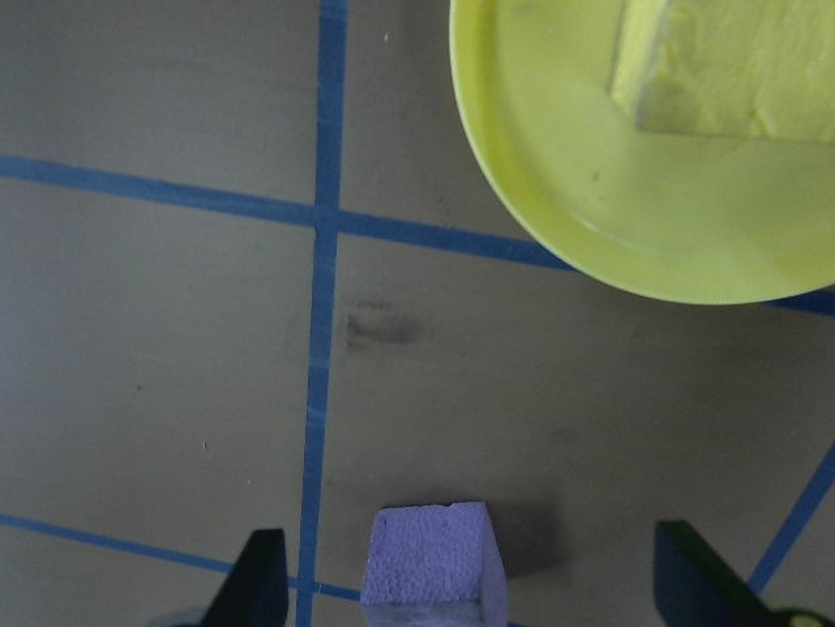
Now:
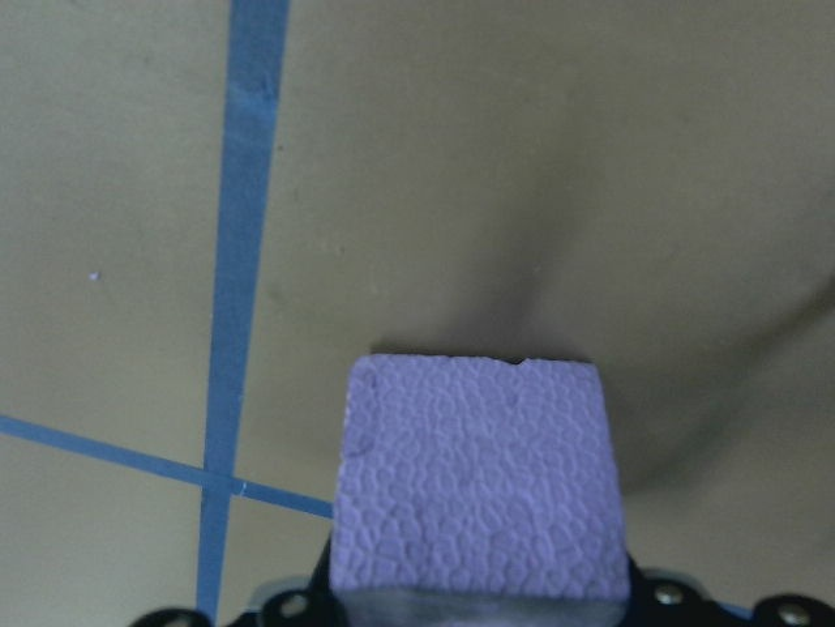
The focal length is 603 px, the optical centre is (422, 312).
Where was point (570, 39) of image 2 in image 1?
[429, 378]
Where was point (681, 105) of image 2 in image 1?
[483, 398]
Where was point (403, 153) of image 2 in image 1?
[368, 423]
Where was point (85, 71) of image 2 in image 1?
[225, 400]
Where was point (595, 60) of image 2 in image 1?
[442, 385]
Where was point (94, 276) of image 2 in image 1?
[223, 486]
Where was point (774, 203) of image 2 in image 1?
[541, 432]
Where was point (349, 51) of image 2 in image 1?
[339, 387]
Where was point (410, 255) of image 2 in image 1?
[380, 465]
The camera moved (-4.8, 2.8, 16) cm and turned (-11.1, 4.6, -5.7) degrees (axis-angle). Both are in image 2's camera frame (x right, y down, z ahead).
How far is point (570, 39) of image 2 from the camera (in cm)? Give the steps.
Same point in image 1: (429, 378)
Lens distortion: small
Without the rotation = (429, 378) rotated by (11.1, -4.6, 5.7) degrees = (380, 259)
Shift in y = 259 - 39 = 220 px
Pixels from centre = 259 - 312 = -53 px
Depth = (focal length * move down - pixels from centre * move ahead) / shift = (603 * 2.8 - (-53) * 16) / 220 = (1688.4 - (-848)) / 220 = 2536.4 / 220 = 11.5 cm
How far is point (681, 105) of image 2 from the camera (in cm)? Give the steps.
Same point in image 1: (483, 398)
Lens distortion: small
Without the rotation = (483, 398) rotated by (11.1, -4.6, 5.7) degrees = (431, 284)
Shift in x = 431 - 681 = -250 px
Pixels from centre = 431 - 422 = 9 px
Depth = (focal length * move right - pixels from centre * move ahead) / shift = (603 * (-4.8) - 9 * 16) / (-250) = (-2894.4 - 144) / (-250) = -3038.4 / (-250) = 12.2 cm
